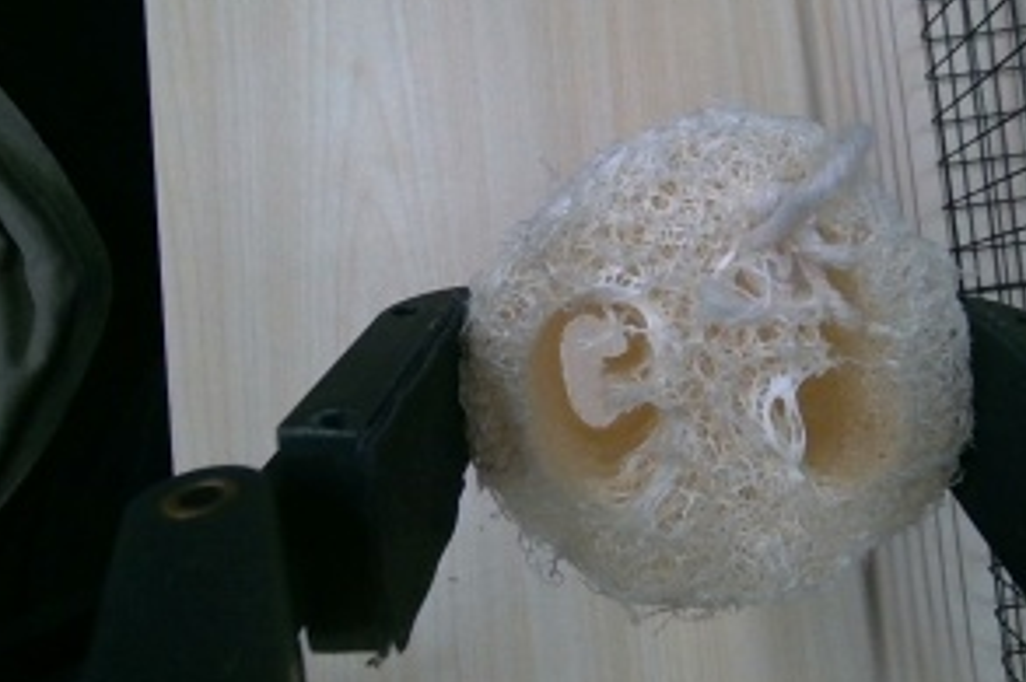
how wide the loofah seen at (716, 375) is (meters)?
~0.052 meters.

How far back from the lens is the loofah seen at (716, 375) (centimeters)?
~7.5 centimeters.

